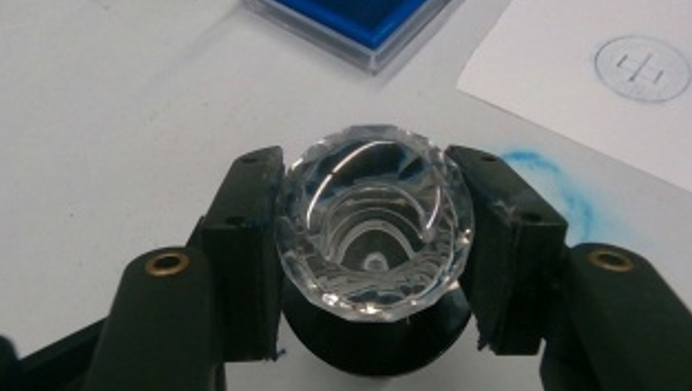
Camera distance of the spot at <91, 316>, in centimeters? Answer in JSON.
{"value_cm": 17.3}
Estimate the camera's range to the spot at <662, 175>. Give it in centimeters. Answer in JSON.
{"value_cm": 18.8}
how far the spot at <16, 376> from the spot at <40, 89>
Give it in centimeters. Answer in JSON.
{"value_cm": 22.0}
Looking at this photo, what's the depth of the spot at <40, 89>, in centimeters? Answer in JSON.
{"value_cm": 23.5}
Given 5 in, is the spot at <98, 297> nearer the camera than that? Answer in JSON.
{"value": false}
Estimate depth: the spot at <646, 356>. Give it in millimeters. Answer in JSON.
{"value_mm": 58}
